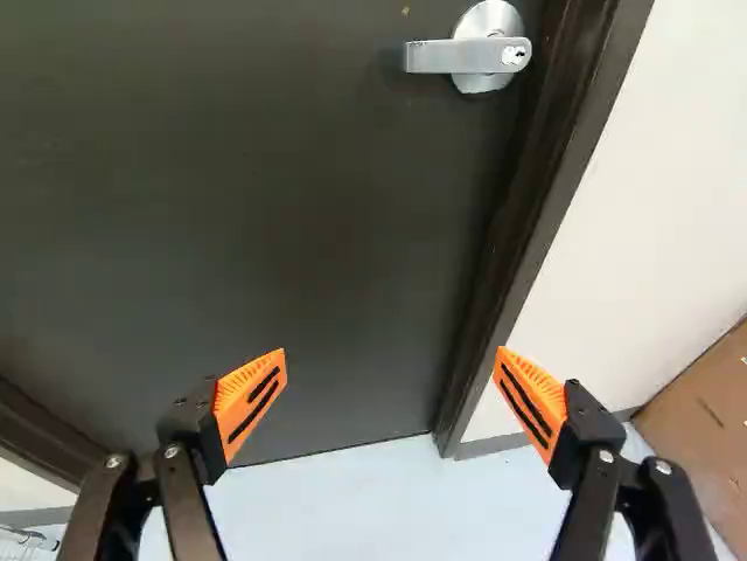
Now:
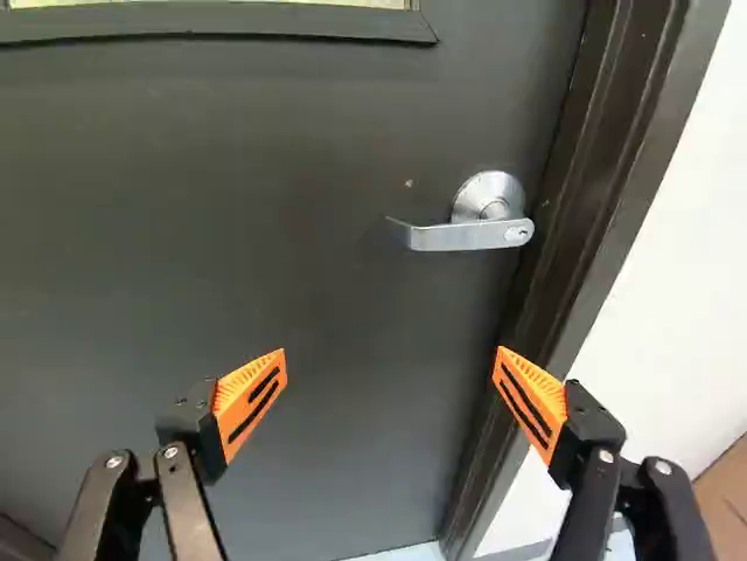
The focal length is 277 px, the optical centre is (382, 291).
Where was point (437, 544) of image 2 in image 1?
[429, 435]
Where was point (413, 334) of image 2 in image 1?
[409, 202]
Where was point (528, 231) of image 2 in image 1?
[525, 54]
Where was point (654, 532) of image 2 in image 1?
on the gripper
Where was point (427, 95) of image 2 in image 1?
out of view
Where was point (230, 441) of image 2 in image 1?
on the gripper
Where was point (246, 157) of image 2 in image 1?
out of view
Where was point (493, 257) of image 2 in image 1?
[490, 112]
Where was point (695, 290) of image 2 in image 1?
[686, 143]
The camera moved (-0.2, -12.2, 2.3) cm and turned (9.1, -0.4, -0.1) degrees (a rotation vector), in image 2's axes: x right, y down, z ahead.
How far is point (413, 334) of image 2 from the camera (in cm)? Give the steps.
Match in image 1: (409, 202)
Lens distortion: small
Corrected for the turn = (409, 202) rotated by (-9.1, 0.4, 0.1) degrees = (410, 249)
Disparity in y = 249 - 334 = -85 px
Pixels from centre = 249 - 291 = -42 px
Depth = (focal length * move down - pixels from centre * move ahead) / disparity = (277 * (-12.2) - (-42) * 2.3) / (-85) = (-3379.4 - (-96.6)) / (-85) = -3282.8 / (-85) = 38.6 cm
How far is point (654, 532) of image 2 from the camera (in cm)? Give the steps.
Match in image 1: it moves with the camera, so can't triangulate
Depth ~ 8.9 cm
